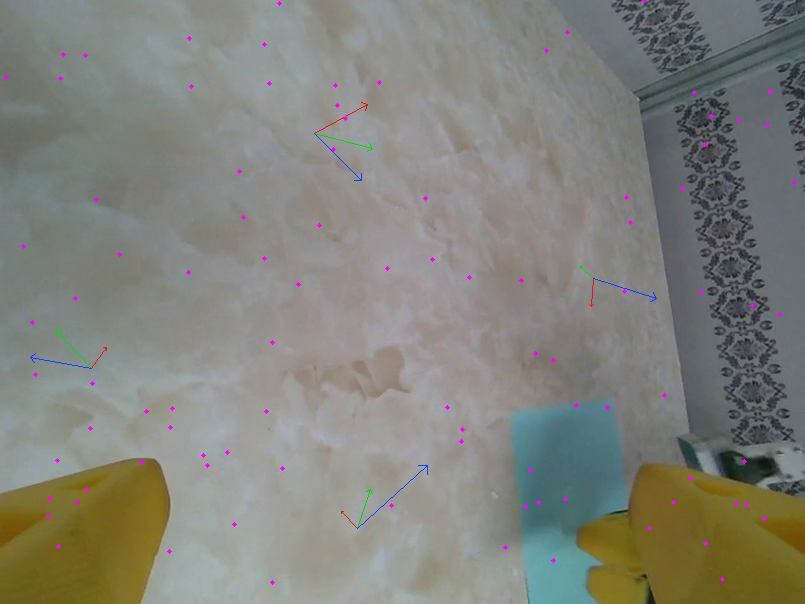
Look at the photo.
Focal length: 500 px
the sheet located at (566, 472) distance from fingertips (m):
0.356
